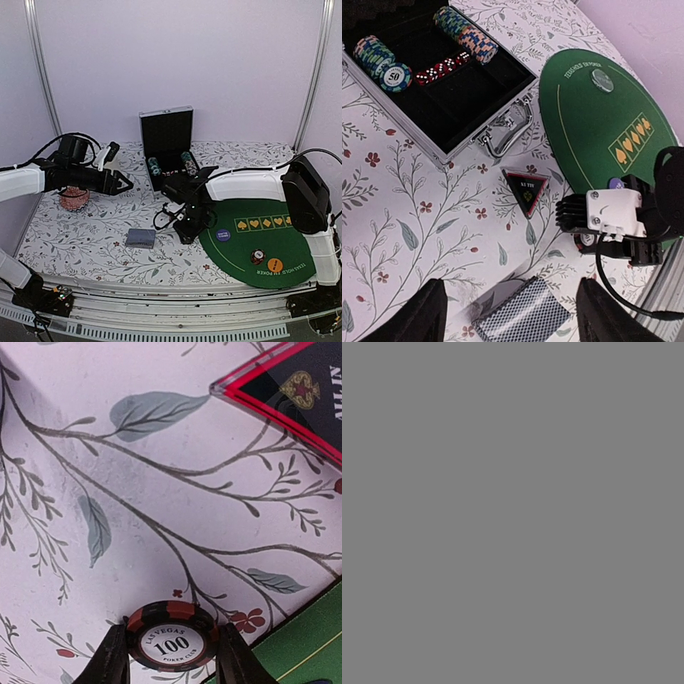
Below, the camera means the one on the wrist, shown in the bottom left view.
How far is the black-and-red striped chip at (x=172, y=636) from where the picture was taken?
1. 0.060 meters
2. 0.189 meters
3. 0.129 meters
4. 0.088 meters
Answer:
4.
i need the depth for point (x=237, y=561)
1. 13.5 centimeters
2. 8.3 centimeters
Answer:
2.
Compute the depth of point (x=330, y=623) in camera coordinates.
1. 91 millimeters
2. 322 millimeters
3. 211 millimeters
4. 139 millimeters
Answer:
1.
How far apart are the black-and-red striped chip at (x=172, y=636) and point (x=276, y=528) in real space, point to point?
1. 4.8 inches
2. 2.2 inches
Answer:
2.
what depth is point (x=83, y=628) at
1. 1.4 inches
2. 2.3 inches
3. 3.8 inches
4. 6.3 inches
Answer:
3.
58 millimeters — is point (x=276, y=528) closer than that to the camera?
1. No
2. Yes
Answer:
1.
